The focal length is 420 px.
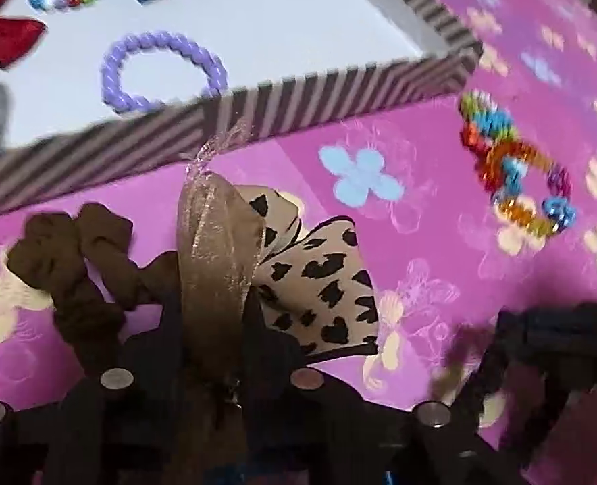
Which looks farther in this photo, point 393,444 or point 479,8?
point 479,8

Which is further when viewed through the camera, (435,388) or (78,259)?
(435,388)

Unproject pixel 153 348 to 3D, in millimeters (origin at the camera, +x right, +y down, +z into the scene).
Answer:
(-32, 25, 89)

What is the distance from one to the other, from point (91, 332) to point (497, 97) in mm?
281

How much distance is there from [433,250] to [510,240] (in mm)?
52

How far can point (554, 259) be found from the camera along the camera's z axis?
19.8cm

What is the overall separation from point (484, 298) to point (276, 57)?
17.0cm

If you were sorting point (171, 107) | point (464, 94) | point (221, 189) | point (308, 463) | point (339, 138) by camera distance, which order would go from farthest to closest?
point (464, 94)
point (339, 138)
point (171, 107)
point (221, 189)
point (308, 463)

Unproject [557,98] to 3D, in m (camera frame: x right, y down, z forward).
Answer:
(0.225, -0.108, 0.286)

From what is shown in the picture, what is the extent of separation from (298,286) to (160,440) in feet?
0.208

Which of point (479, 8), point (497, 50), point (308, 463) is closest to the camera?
point (308, 463)

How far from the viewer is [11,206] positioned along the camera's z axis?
138 mm

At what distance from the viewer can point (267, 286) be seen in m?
0.121

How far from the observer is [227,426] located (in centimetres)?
11.7

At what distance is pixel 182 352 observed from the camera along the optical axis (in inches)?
3.56

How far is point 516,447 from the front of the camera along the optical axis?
0.146 meters

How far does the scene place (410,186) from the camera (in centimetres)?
19.7

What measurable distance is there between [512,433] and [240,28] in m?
0.261

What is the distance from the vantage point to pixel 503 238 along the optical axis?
0.195 meters

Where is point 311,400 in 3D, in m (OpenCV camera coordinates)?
(0.004, 0.031, 0.078)

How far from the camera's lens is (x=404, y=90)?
0.685 ft

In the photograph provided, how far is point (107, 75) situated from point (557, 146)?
11.52 inches

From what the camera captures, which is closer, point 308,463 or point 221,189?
point 308,463
